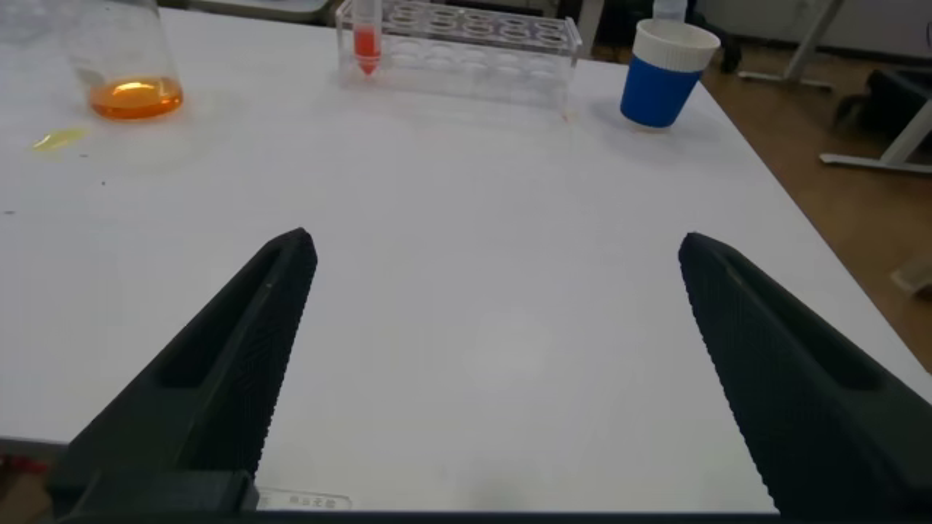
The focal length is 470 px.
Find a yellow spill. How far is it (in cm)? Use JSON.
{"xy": [69, 136], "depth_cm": 38.9}
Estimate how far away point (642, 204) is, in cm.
39.8
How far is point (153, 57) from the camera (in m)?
0.40
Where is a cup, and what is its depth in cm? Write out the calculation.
Pixel: (674, 45)
Endpoints: (630, 67), (697, 81)
Span in the image = sqrt((697 - 630)^2 + (81 - 67)^2) = 68 px
Real span ≈ 6.4 cm
Distance from the camera = focal length * real span / span in the image = 470 * 6.4 / 68 = 44.2 cm
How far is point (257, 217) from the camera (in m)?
0.34
